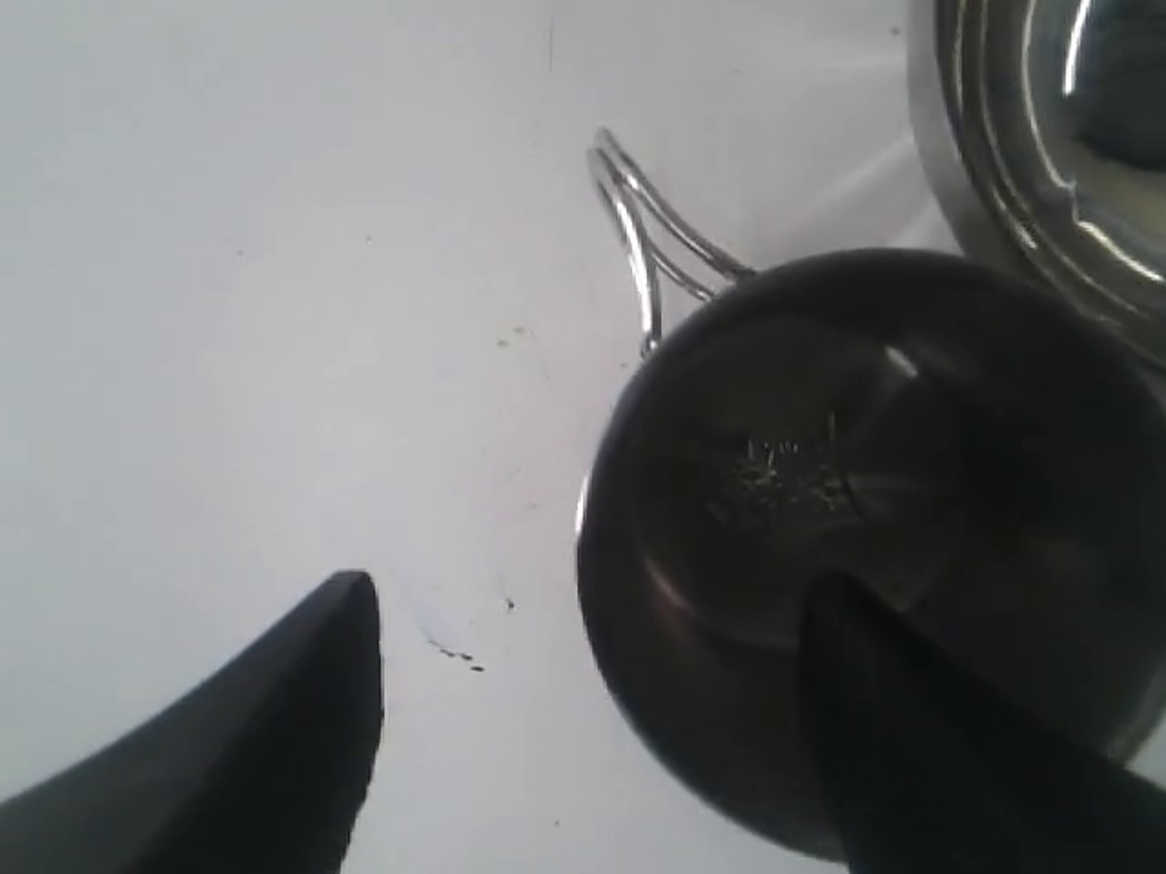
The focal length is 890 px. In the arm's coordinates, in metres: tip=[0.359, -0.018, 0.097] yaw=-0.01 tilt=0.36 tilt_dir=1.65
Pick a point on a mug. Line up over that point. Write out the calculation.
Mug: at (820, 528)
Where the gripper would land: (598, 530)
Error right in the image ≈ 0.048 m
Error up in the image ≈ 0.003 m
Image right, in the arm's axes = (cos(yaw), sin(yaw)) = (cos(-0.01), sin(-0.01)) = (1.000, -0.010)
Image up, in the arm's axes = (-sin(yaw), cos(yaw)) = (0.010, 1.000)
Move = error right · image right + error up · image up = 0.048 · (1.000, -0.010) + 0.003 · (0.010, 1.000) = (0.048, 0.003) m
Target = tip + move = (0.359, -0.018) + (0.048, 0.003) = (0.407, -0.015) m
Length of the move = √(0.048² + 0.003²) = 0.048 m
Already lined up (within 0.02 m)? 0.048 ≥ 0.02, so no
